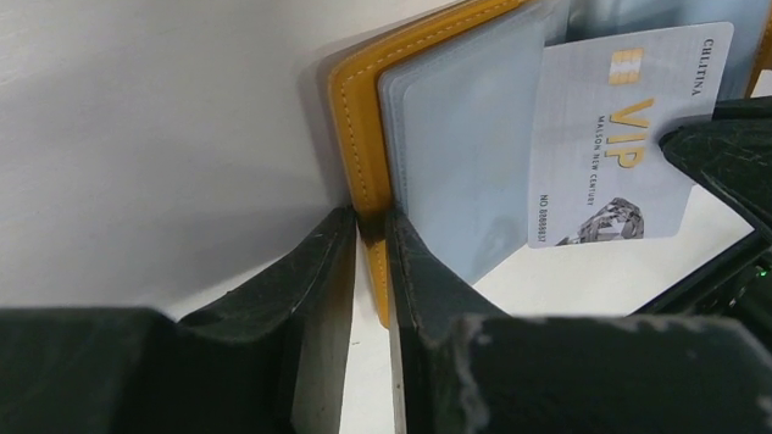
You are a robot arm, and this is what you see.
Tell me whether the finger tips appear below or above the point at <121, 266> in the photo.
In the photo, the finger tips are above the point at <121, 266>.
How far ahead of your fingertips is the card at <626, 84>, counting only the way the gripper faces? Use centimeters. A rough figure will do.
It's 3 centimeters.
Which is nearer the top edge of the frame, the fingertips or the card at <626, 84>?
The card at <626, 84> is nearer the top of the frame than the fingertips.
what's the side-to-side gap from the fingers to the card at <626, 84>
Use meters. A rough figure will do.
For the card at <626, 84>: 0.07 meters right.
